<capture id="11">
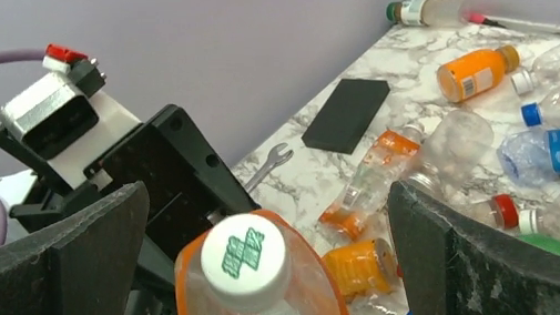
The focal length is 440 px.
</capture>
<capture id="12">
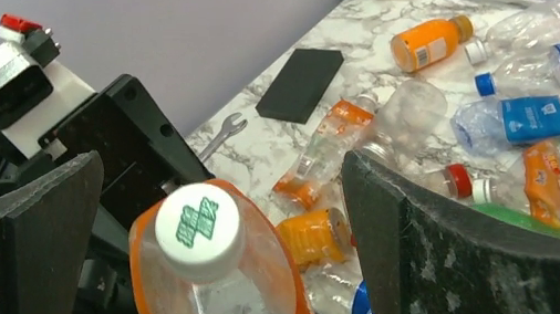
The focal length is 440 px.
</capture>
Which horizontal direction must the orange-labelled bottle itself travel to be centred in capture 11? left
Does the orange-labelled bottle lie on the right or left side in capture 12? right
